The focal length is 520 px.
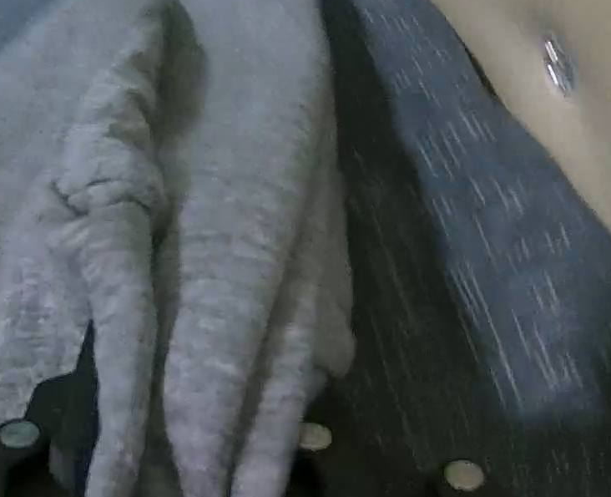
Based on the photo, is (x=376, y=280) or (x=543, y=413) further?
(x=376, y=280)

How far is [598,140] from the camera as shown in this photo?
143 millimetres

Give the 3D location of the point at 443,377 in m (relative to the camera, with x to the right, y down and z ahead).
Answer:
(0.046, 0.041, 0.158)

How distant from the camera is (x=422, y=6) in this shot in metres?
0.217

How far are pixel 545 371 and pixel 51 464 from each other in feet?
0.461

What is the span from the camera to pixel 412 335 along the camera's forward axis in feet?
0.543

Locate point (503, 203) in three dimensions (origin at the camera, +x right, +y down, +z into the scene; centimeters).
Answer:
(7.0, -1.4, 16.9)

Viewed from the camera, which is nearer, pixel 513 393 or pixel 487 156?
pixel 513 393

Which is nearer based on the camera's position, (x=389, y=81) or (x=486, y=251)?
(x=486, y=251)

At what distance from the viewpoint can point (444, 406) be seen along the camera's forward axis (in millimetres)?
155

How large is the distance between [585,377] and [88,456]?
143mm

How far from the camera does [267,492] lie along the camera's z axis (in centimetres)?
7.8

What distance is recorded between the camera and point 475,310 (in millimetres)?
161

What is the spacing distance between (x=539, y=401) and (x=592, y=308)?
33 millimetres

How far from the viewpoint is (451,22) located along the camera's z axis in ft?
0.686

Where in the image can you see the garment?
(82, 176)

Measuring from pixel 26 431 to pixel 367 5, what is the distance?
0.224m

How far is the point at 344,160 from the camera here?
0.196 metres
